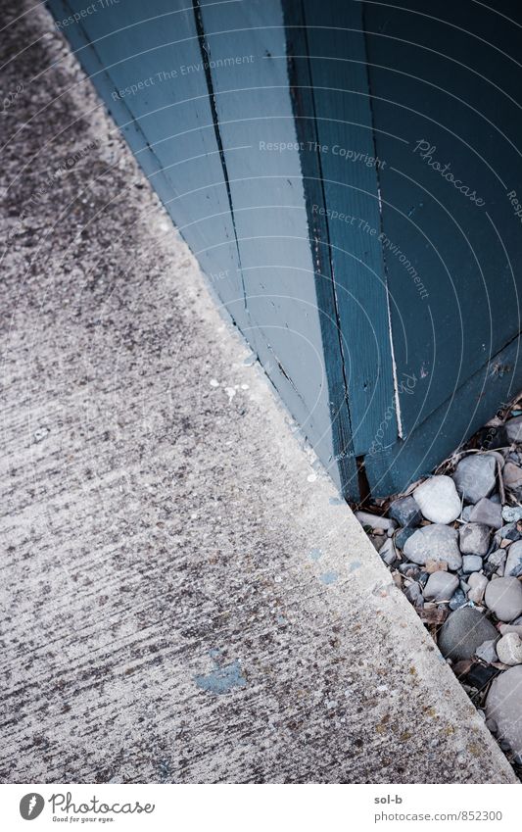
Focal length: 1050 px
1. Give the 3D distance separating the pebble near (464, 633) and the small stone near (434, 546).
Roughly 95 mm in a straight line.
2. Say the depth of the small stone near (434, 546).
Approximately 1011 mm.
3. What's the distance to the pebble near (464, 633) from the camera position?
I'd estimate 950 mm.
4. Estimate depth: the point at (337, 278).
Close to 866 mm.
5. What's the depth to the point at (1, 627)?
1004 mm, roughly.
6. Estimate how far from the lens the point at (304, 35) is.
It's about 753 mm away.
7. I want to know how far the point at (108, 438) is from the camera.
I'd estimate 1128 mm.
